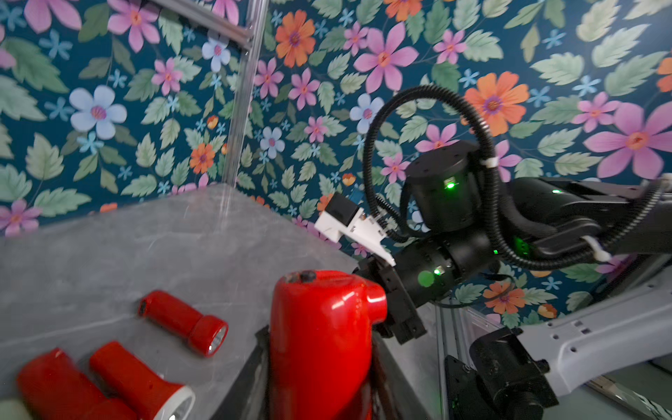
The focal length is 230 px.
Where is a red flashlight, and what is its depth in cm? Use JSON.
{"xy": [204, 331], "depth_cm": 31.1}
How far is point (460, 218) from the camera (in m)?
0.215
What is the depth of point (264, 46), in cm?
66.7
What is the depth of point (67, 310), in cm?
30.8
